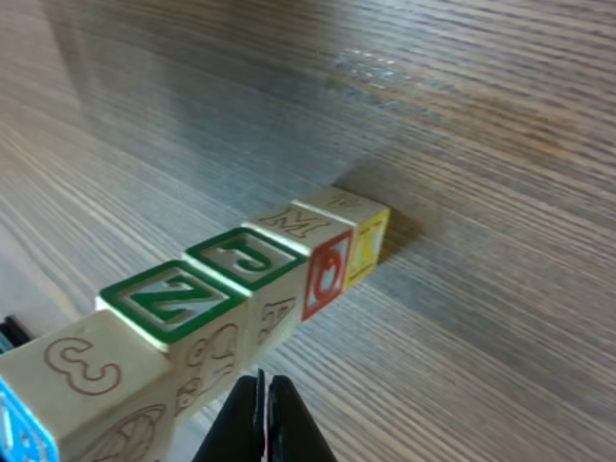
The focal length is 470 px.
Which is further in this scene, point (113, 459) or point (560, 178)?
point (560, 178)

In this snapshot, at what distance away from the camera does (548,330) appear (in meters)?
0.178

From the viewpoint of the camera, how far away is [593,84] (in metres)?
0.150

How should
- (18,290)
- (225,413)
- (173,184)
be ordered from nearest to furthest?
(225,413) < (173,184) < (18,290)

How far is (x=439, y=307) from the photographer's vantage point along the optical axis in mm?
199

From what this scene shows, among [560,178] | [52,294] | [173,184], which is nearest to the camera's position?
[560,178]

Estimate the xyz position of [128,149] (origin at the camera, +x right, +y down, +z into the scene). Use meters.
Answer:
(-0.114, -0.051, 0.287)

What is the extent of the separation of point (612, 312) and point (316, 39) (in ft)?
0.484

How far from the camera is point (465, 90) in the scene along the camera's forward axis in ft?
0.557

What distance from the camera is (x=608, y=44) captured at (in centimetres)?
14.5

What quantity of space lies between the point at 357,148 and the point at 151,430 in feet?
0.445

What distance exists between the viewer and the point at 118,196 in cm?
30.7

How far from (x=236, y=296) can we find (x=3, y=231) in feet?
1.354

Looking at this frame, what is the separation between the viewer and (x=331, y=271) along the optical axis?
17.1cm

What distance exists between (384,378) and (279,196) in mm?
100

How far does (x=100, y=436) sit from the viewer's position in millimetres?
93

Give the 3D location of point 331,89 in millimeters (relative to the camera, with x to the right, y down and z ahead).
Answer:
(9, -60, 198)

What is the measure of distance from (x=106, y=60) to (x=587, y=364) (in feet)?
0.937

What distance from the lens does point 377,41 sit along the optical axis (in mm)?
182

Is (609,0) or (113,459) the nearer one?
(113,459)

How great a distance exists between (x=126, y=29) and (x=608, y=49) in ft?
0.754

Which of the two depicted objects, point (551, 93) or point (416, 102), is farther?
point (416, 102)

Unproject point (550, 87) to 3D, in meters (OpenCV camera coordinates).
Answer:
(0.077, -0.046, 0.156)
